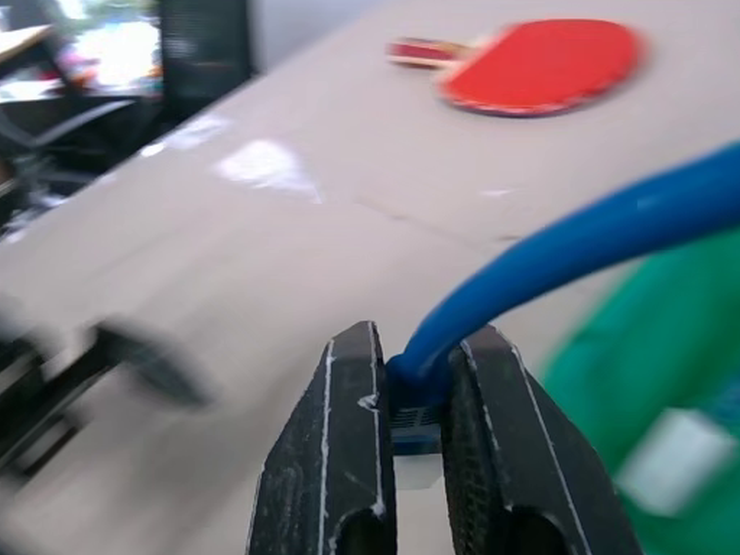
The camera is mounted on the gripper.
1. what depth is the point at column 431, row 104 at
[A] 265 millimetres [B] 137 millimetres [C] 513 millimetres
[C]
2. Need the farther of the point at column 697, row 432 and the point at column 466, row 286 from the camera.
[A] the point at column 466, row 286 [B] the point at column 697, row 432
[B]
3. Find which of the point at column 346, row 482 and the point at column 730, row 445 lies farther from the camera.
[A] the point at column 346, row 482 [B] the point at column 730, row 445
[B]
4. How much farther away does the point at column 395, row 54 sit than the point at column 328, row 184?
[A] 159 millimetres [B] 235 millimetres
[A]
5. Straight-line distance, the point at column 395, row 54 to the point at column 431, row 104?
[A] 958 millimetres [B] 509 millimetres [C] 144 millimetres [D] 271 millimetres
[C]
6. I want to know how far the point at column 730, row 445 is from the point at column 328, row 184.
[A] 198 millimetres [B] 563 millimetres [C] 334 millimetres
[C]
